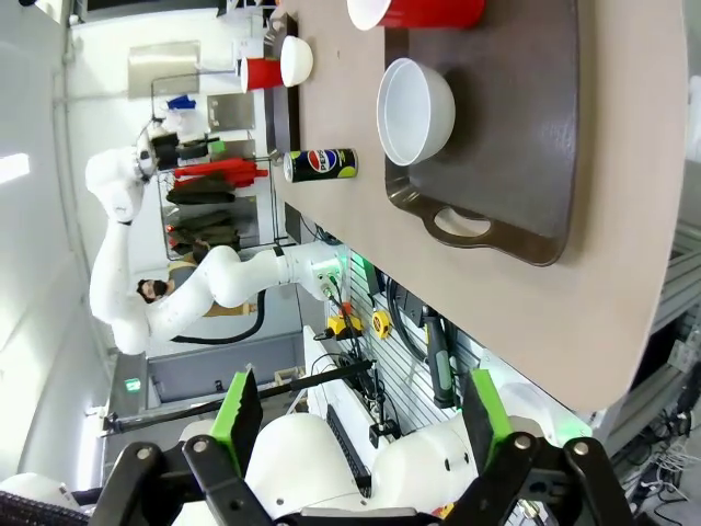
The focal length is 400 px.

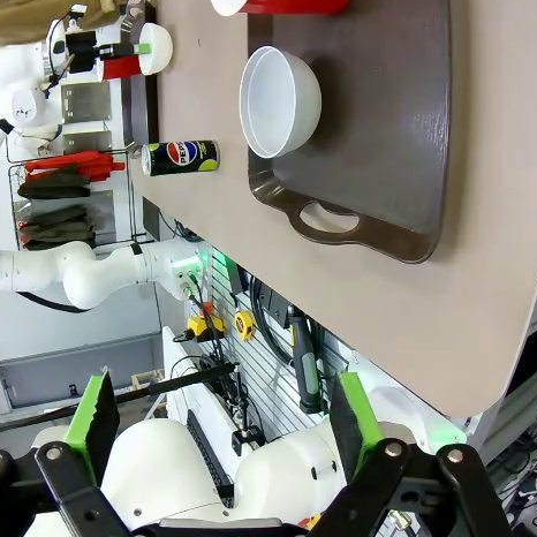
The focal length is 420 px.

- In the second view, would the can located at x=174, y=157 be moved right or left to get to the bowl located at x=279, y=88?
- right
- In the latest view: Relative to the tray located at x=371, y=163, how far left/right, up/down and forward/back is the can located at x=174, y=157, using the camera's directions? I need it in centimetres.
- 20.0 centimeters to the left, 7.6 centimeters up and 27.3 centimeters forward
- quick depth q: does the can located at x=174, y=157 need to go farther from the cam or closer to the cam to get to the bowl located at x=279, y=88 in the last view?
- closer
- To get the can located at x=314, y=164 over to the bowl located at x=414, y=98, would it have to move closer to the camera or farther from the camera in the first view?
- closer
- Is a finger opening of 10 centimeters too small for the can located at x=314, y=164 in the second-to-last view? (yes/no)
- no
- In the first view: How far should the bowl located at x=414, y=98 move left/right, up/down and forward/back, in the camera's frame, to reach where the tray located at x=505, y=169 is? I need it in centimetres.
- 7.3 centimeters to the right, 9.9 centimeters down and 7.0 centimeters back
